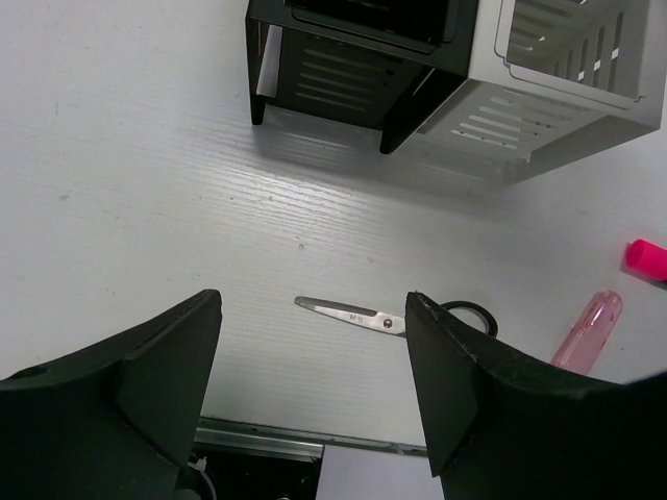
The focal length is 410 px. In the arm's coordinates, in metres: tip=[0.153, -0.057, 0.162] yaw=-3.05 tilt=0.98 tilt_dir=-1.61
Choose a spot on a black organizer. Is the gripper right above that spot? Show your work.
Black organizer: pixel (373, 65)
Going straight down, the gripper lands at: (279, 293)
Offset right in the picture ≈ 0.039 m
Offset up in the picture ≈ 0.120 m
Picture right, in the arm's axes = (cos(yaw), sin(yaw)) = (cos(-3.05), sin(-3.05)) = (-0.996, -0.091)
Picture up, in the arm's axes = (-sin(yaw), cos(yaw)) = (0.091, -0.996)
Move = offset right × picture right + offset up × picture up = 0.039 × (-0.996, -0.091) + 0.120 × (0.091, -0.996) = (-0.028, -0.123) m
New position = tip + move = (0.153, -0.057) + (-0.028, -0.123) = (0.125, -0.180) m
Length of the move = √((-0.028)² + (-0.123)²) = 0.126 m
Lined up (within 0.02 m)? 0.126 ≥ 0.02, so no
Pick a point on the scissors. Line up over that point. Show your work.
Scissors: pixel (367, 318)
Going straight down, the gripper lands at: (279, 293)
Offset right in the picture ≈ 0.066 m
Offset up in the picture ≈ -0.019 m
Picture right, in the arm's axes = (cos(yaw), sin(yaw)) = (cos(-3.05), sin(-3.05)) = (-0.996, -0.091)
Picture up, in the arm's axes = (-sin(yaw), cos(yaw)) = (0.091, -0.996)
Move = offset right × picture right + offset up × picture up = 0.066 × (-0.996, -0.091) + (-0.019) × (0.091, -0.996) = (-0.067, 0.013) m
New position = tip + move = (0.153, -0.057) + (-0.067, 0.013) = (0.086, -0.044) m
Length of the move = √((-0.067)² + 0.013²) = 0.068 m
Lined up already (within 0.02 m)? 0.068 ≥ 0.02, so no
